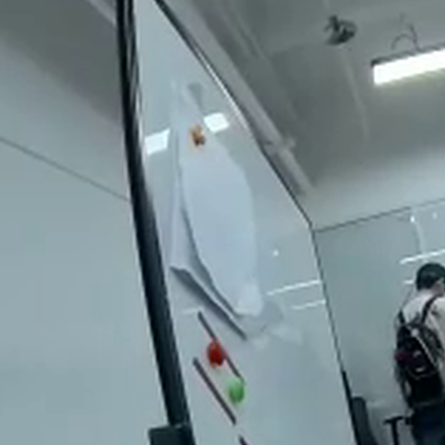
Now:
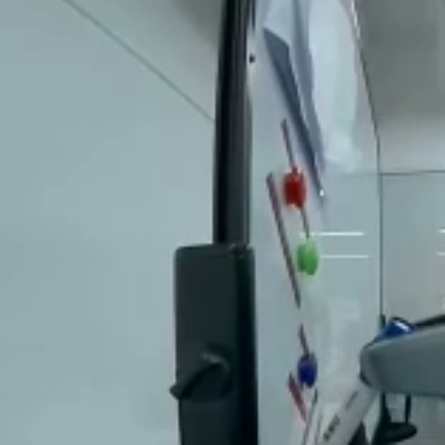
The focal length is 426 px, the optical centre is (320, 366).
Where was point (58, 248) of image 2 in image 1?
[47, 367]
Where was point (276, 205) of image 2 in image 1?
[203, 374]
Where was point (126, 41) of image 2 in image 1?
[71, 166]
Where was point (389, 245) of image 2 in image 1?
[348, 292]
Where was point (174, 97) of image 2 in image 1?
[123, 206]
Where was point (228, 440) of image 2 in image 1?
out of view
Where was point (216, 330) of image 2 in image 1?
out of view
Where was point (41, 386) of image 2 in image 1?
out of view
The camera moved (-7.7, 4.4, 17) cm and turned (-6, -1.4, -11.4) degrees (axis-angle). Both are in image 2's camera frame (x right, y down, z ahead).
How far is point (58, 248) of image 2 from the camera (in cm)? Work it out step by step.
In image 1: (47, 367)
Lens distortion: too large to triangulate
Depth by eye ≈ 111.8 cm
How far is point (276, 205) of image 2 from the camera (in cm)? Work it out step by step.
In image 1: (203, 374)
Lens distortion: too large to triangulate
Depth by eye ≈ 26.4 cm
